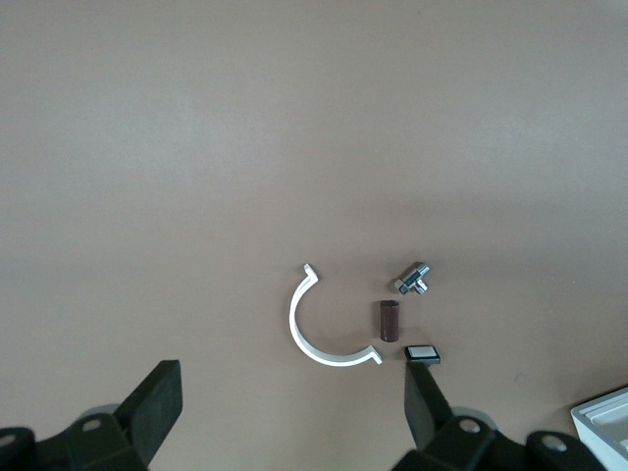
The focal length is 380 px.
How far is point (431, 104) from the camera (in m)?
0.561
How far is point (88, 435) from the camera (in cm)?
10.0
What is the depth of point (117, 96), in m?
0.550
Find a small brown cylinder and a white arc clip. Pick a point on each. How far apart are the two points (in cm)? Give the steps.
Small brown cylinder: at (389, 308), depth ≈ 58.9 cm
White arc clip: at (332, 360), depth ≈ 61.4 cm
Difference across the image ≈ 12.4 cm
Depth difference = 61.4 − 58.9 = 2.5 cm
Total distance = √(difference across the image² + depth difference²) = √(12.4² + 2.5²) = 12.6 cm
